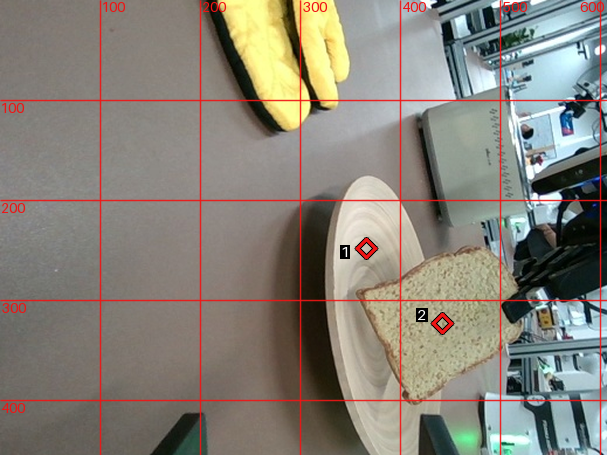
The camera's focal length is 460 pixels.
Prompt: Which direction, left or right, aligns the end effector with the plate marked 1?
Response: Right.

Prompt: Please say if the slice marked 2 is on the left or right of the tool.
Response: Right.

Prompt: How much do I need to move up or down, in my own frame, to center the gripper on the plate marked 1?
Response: Up 0.064 m.

